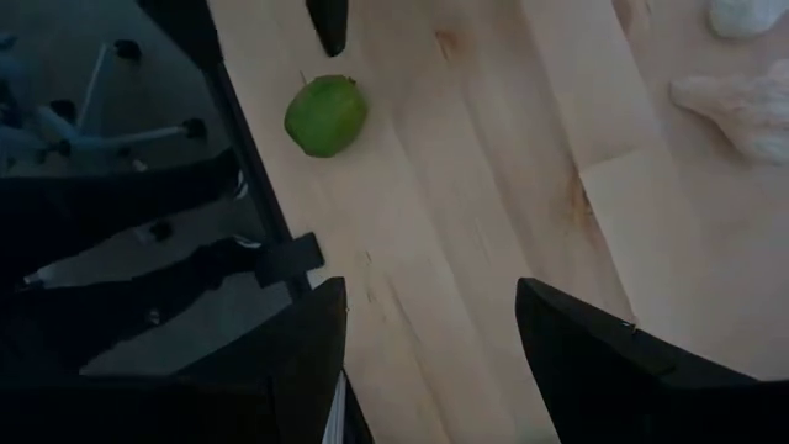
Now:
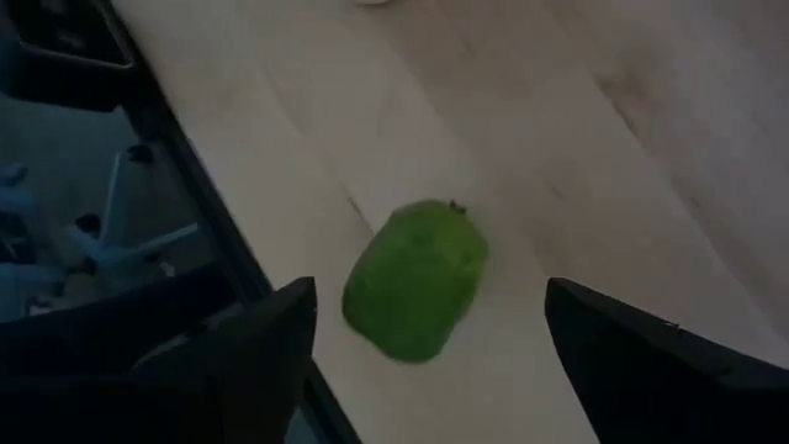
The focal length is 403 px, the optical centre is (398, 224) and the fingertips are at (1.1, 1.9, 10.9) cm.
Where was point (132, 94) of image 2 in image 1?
out of view
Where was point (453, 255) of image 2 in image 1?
[344, 100]
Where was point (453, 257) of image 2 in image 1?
[344, 100]
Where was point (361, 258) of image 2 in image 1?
[297, 95]
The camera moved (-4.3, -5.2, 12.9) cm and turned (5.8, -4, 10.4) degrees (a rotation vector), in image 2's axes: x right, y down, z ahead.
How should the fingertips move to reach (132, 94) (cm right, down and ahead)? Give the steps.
Match in image 1: out of view, so can't triangulate
Depth: about 18.6 cm
Right of the camera: about -12.5 cm
Down from the camera: about -6.1 cm
Offset = (right, down, depth) - fingertips = (-12.5, -6.1, 18.6) - (1.1, 1.9, 10.9) = (-13.6, -8.0, 7.7) cm
If I closed now, would that point be between the fingertips? no
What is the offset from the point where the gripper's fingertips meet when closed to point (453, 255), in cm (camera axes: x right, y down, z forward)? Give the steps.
Match in image 1: (344, 100)
Lens distortion: small
With the camera's turn undone = (344, 100) rotated by (-5.8, 4, -10.4) degrees = (356, 153)
Disparity in y = 153 - 255 = -102 px
Pixels from centre = 153 - 224 = -71 px
Depth = (focal length * move down - pixels from centre * move ahead) / disparity = (403 * (-5.2) - (-71) * 12.9) / (-102) = (-2095.6 - (-915.9)) / (-102) = -1179.7 / (-102) = 11.6 cm
Right of the camera = (x - centre x) * depth / focal length = (453 - 398) * 11.6 / 403 = 1.6 cm
Down from the camera = (y - centre y) * depth / focal length = (255 - 224) * 11.6 / 403 = 0.9 cm
Offset = (right, down, depth) - fingertips = (1.6, 0.9, 11.6) - (1.1, 1.9, 10.9) = (0.5, -1.0, 0.7) cm
If I closed now, would that point be between the fingertips? maybe
